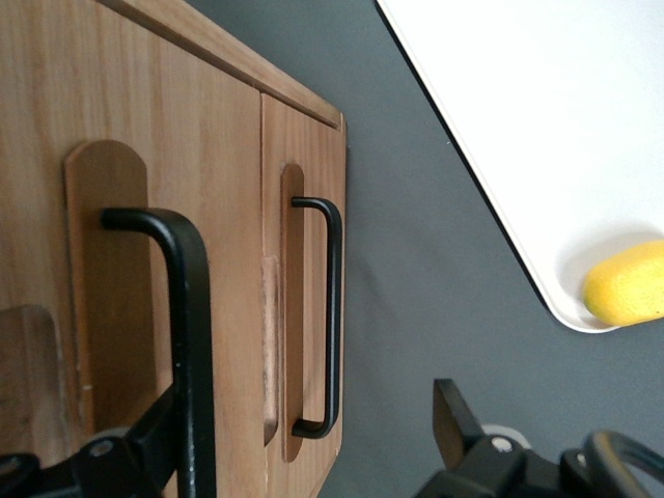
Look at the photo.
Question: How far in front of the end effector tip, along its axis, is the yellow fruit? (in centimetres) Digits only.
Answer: 13.3

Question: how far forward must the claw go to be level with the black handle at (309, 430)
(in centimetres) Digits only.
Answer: 11.7

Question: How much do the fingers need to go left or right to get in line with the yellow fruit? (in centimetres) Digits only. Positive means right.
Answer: +21.6

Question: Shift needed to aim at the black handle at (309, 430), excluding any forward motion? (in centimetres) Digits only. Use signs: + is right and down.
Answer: (-1.0, +9.1)

